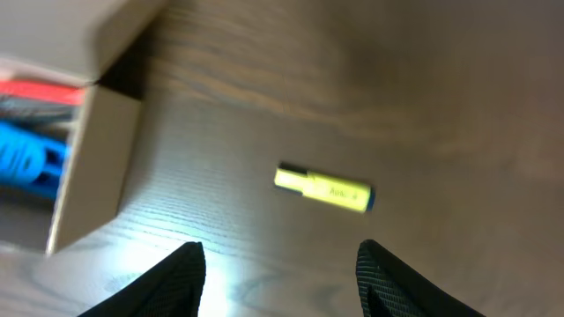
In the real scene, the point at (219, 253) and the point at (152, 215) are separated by 9 cm, point to point.
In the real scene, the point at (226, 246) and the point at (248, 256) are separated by 3 cm, point to point.
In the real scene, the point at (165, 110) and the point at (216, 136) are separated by 6 cm, point to point.
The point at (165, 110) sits 31 cm from the camera.
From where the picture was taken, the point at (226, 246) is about 33 cm away.
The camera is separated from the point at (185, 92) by 31 cm.
